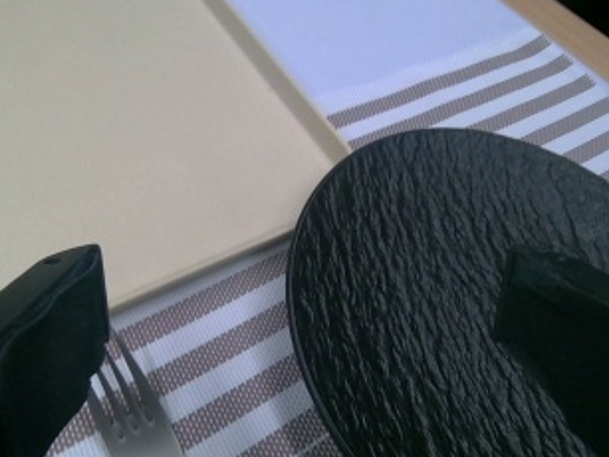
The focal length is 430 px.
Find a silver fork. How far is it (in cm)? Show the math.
Position in the image: (133, 428)
Endpoints: (96, 426), (157, 398)
Apparent span = √((157 - 96)² + (426 - 398)²) = 67 px
Real span ≈ 2.4 cm
Distance = focal length × real span / apparent span = 430 × 2.4 / 67 = 15.4 cm
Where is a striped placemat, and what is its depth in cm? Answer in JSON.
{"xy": [205, 334], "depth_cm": 18.9}
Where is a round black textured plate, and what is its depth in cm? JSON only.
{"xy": [441, 197], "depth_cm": 22.9}
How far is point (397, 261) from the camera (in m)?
0.207
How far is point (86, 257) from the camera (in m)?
0.086
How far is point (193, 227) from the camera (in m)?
0.214
